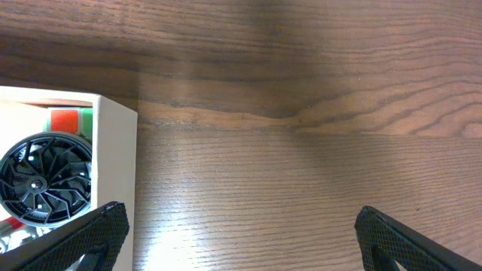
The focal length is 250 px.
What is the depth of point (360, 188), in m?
0.27
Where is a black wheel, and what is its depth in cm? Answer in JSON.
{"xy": [46, 164], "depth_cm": 12.9}
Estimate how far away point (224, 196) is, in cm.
23.3
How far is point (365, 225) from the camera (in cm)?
8.9
